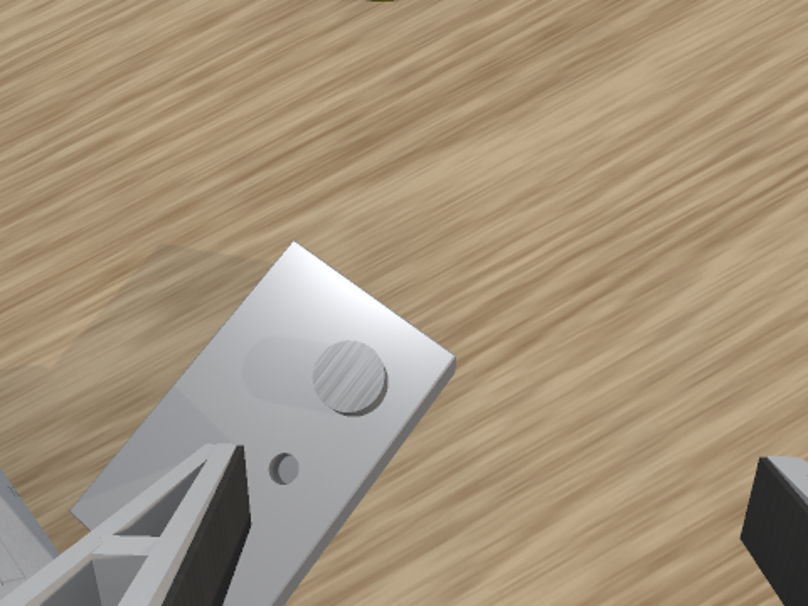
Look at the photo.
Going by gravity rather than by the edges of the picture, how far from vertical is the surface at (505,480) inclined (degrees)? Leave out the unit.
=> 90
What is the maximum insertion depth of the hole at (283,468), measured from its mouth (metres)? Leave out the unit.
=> 0.010
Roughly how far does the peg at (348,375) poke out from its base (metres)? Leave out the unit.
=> 0.010
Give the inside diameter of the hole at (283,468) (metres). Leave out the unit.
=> 0.008
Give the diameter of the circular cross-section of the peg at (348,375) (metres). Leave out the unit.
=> 0.017
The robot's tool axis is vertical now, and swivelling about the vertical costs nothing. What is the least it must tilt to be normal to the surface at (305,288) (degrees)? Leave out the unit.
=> 0
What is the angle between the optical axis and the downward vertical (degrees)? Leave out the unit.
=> 16
